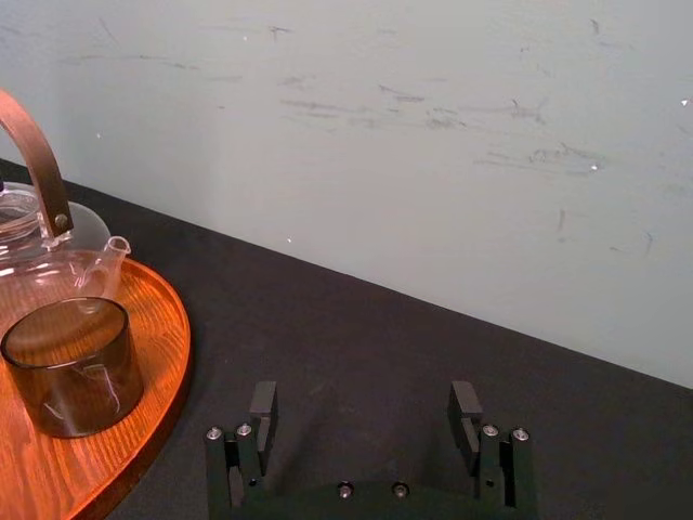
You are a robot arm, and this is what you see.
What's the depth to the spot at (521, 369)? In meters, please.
0.345 meters

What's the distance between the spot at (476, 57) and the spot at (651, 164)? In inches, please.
5.9 inches

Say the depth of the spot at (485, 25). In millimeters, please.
311 millimeters

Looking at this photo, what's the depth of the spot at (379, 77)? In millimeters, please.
358 millimeters

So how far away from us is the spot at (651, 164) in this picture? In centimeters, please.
30.7 centimeters

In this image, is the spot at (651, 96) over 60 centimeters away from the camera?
nope

